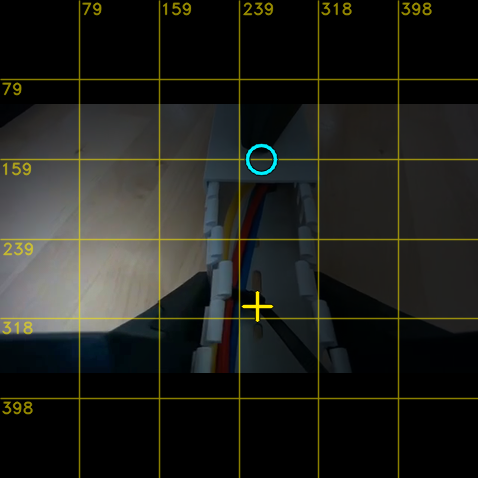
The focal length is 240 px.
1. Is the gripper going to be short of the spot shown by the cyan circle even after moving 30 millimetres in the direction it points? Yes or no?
no
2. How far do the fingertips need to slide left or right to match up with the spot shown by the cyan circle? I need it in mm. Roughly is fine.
left 1 millimetre
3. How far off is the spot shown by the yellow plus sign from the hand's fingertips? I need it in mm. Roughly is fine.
12 millimetres
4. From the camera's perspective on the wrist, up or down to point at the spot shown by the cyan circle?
up
